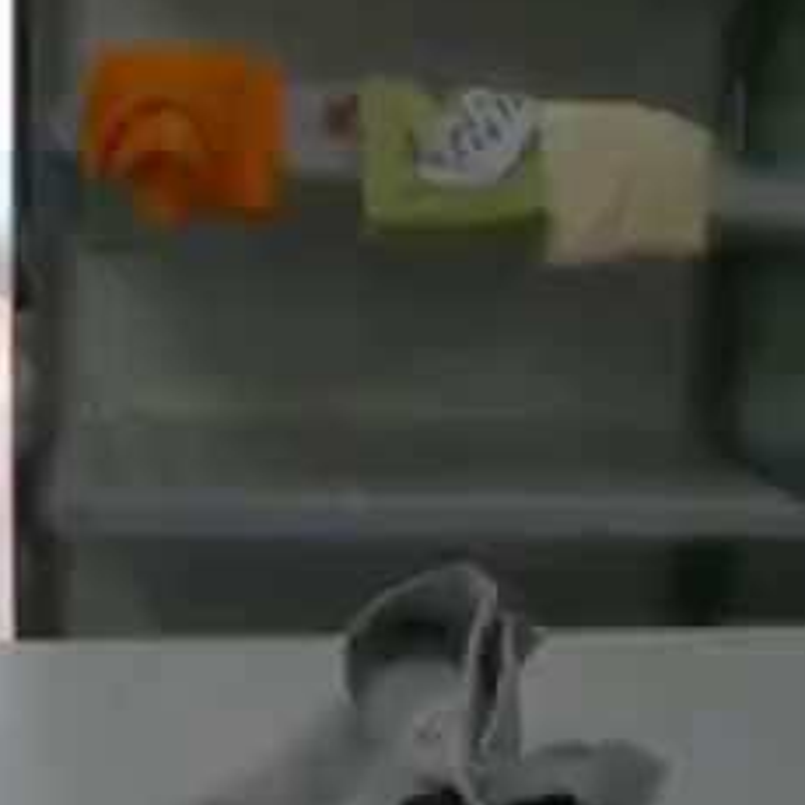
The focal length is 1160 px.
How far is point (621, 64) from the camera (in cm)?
158.3
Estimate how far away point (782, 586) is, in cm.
156.1
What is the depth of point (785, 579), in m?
1.548
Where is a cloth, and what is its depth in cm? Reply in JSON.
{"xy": [183, 106], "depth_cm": 106.0}
